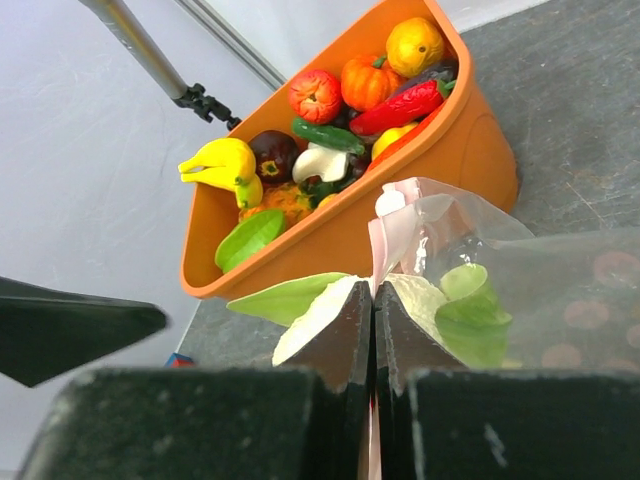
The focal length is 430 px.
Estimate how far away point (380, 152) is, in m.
0.463
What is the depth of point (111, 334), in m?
0.188
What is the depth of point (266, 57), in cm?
93.3
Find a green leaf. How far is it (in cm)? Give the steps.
Location: (258, 229)
Edge pixels: (215, 260), (283, 213)
Apparent span = √((283 − 215)² + (260 − 213)²) = 83 px
Physical span ≈ 9.6 cm
Depth = focal length × physical span ÷ apparent span = 430 × 9.6 ÷ 83 = 49.7 cm
